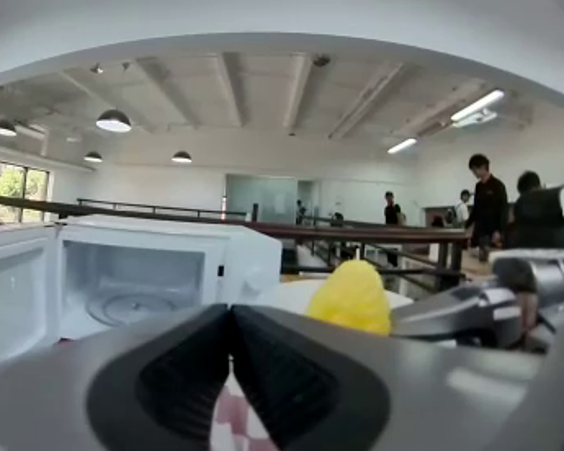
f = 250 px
camera-to-surface at column 275, row 10 distance: 1.165 m.
camera-to-surface at column 221, row 183 distance: 4.252 m.
camera-to-surface at column 120, row 154 distance: 3.936 m.
camera-to-surface at column 270, row 22 distance: 1.177 m.
camera-to-surface at column 299, row 358 distance: 0.077 m.
camera-to-surface at column 425, row 180 distance: 4.821 m.
the surface at column 228, row 26 range from camera: 1.158 m.
